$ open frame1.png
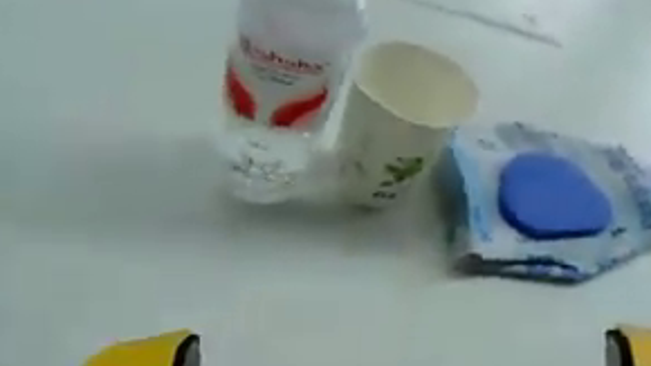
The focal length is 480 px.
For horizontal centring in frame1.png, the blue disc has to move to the left.
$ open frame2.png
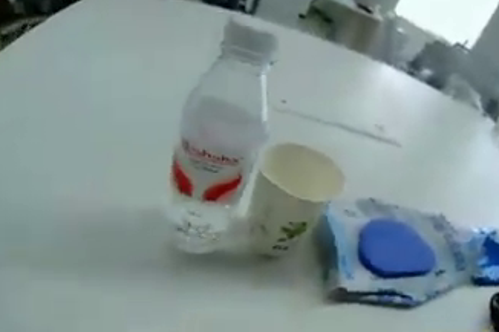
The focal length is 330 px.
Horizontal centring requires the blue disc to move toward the left.
